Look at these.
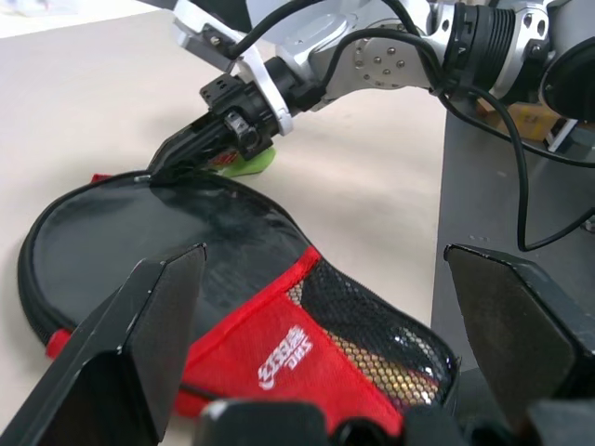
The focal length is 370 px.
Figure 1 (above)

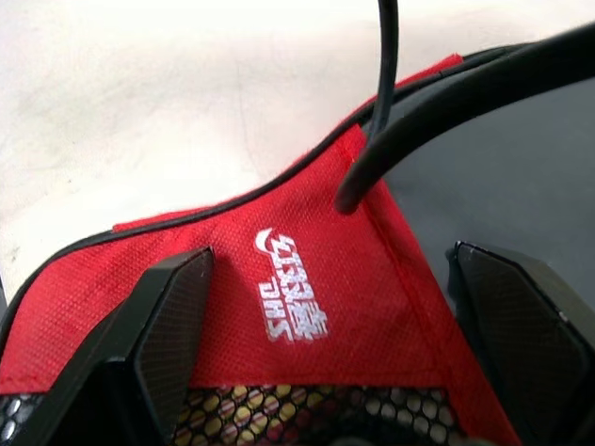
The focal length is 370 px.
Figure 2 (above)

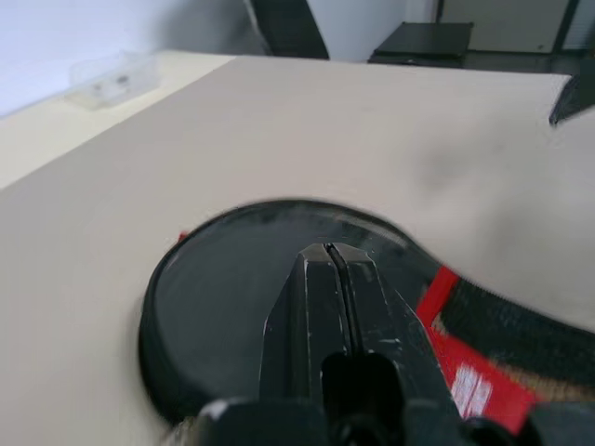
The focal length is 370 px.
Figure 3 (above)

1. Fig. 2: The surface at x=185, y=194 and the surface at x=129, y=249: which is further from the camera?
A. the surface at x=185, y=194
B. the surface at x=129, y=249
A.
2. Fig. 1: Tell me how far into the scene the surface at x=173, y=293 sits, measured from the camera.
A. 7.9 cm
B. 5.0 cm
A.
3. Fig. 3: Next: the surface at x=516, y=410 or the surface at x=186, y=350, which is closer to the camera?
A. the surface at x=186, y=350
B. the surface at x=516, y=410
B.
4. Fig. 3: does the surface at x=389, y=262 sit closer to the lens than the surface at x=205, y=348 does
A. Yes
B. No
B.
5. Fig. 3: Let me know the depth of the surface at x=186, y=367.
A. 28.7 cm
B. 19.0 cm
B.
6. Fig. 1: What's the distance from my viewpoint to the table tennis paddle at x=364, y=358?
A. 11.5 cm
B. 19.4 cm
B.
